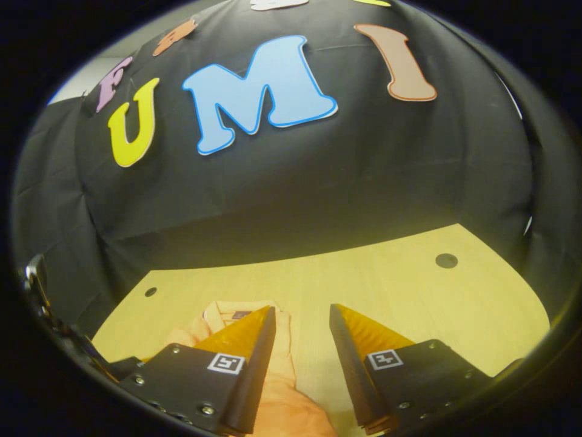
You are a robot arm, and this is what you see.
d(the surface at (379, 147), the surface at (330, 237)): 272 millimeters
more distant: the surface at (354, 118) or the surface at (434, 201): the surface at (434, 201)
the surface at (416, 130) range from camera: 333 millimeters
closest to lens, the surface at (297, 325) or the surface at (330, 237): the surface at (297, 325)
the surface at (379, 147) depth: 363 millimeters
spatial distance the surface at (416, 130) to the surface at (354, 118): 153 millimeters
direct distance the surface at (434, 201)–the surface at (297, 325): 464 millimeters
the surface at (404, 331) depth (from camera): 221 millimeters
